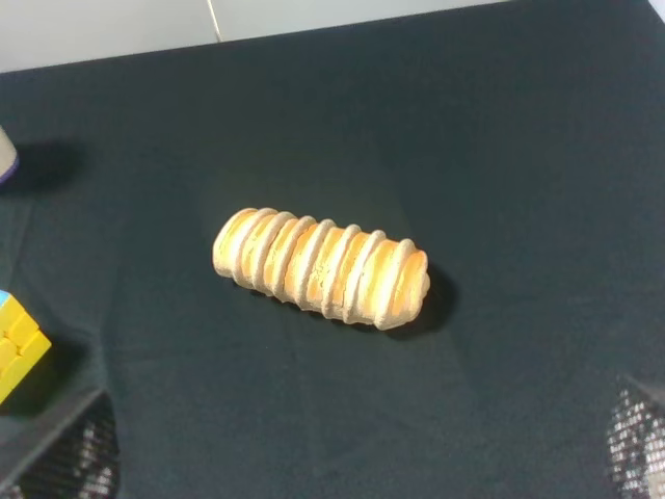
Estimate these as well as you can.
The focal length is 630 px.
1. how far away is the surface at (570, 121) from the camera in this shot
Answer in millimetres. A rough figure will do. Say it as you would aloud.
five hundred thirty-one millimetres
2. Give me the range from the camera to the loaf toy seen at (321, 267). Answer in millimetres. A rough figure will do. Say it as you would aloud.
three hundred ninety-six millimetres
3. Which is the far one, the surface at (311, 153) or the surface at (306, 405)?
the surface at (311, 153)
